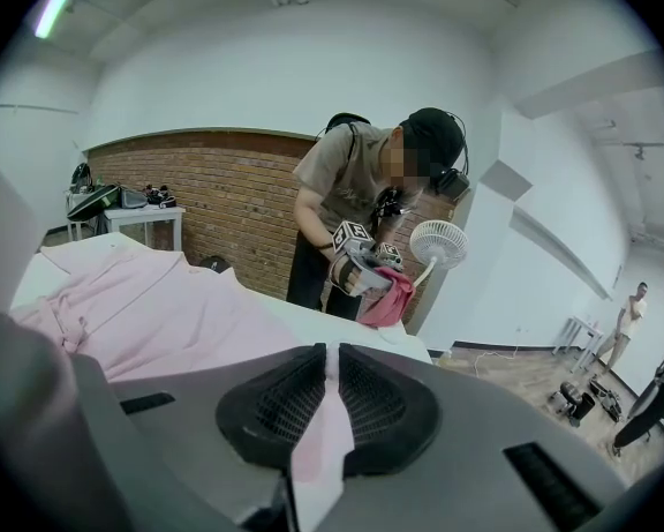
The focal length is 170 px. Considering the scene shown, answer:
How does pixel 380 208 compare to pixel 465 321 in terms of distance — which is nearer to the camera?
pixel 380 208

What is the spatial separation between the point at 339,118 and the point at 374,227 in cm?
54.3

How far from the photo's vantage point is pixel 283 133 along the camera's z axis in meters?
0.99

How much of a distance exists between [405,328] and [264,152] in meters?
1.89

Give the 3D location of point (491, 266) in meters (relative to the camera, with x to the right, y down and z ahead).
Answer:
(1.223, 0.005, 1.062)

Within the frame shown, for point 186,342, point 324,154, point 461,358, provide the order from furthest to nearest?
point 461,358
point 324,154
point 186,342

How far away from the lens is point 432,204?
1163 mm

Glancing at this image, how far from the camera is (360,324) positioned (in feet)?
1.29

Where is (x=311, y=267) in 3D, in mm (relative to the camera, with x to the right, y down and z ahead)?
(-95, 6, 820)

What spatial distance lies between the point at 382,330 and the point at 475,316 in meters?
1.75

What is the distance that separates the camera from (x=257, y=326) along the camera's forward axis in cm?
30.0

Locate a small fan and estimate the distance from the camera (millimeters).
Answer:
(439, 244), 369 millimeters

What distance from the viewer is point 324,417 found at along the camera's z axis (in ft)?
0.60

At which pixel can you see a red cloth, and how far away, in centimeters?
(389, 298), 35.1 centimeters

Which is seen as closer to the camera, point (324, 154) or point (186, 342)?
point (186, 342)

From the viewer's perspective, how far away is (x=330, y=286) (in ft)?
4.67

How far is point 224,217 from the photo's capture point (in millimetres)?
1284

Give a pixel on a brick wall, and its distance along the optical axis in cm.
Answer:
[212, 193], 122.2 cm

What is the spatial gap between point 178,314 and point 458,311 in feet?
5.33

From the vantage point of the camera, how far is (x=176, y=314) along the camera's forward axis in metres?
0.25
